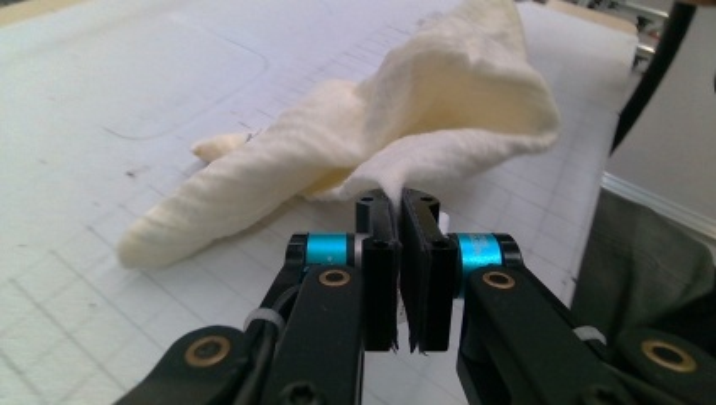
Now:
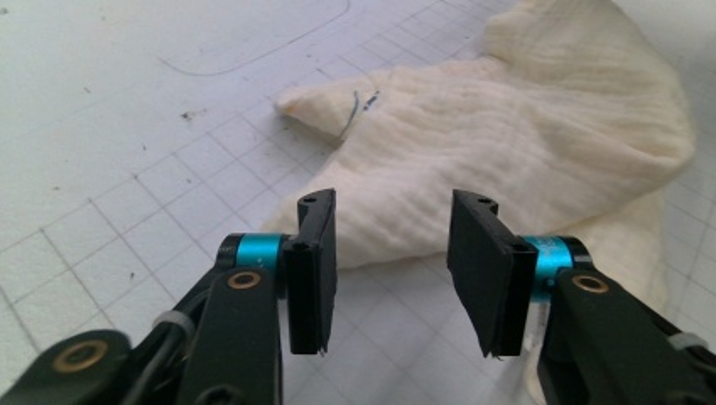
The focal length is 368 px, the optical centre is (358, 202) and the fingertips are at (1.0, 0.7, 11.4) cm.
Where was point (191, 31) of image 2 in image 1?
[131, 101]
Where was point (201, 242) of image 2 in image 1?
[150, 273]
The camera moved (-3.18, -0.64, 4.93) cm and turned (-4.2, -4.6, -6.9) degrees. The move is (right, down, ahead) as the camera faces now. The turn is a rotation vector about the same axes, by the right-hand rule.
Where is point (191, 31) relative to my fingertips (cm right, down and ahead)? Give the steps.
In image 1: (131, 101)
Lens distortion: small
Corrected for the turn = (131, 101) rotated by (4.2, 4.6, 6.9) degrees = (180, 52)
Shift in y = 52 - 31 = 21 px
Pixels from centre = 52 - 202 = -150 px
Depth = (focal length * move down - pixels from centre * move ahead) / shift = (368 * (-0.64) - (-150) * 4.93) / 21 = (-235.52 - (-739.5)) / 21 = 503.98 / 21 = 24.0 cm
Right of the camera ≈ -11.0 cm
Down from the camera ≈ -11.3 cm
Offset = (right, down, depth) - fingertips = (-11.0, -11.3, 24.0) - (1.0, 0.7, 11.4) = (-12.0, -12.0, 12.6) cm
Between the fingers? no
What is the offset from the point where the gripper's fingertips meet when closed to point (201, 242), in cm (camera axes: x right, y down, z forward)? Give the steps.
In image 1: (150, 273)
Lens distortion: small
Corrected for the turn = (150, 273) rotated by (4.2, 4.6, 6.9) degrees = (184, 221)
Shift in y = 221 - 242 = -21 px
Pixels from centre = 221 - 202 = 19 px
Depth = (focal length * move down - pixels from centre * move ahead) / shift = (368 * (-0.64) - 19 * 4.93) / (-21) = (-235.52 - 93.67) / (-21) = -329.19 / (-21) = 15.7 cm
Right of the camera = (x - centre x) * depth / focal length = (201 - 358) * 15.7 / 368 = -6.7 cm
Down from the camera = (y - centre y) * depth / focal length = (242 - 202) * 15.7 / 368 = 1.7 cm
Offset = (right, down, depth) - fingertips = (-6.7, 1.7, 15.7) - (1.0, 0.7, 11.4) = (-7.7, 1.0, 4.3) cm
Between the fingers? no
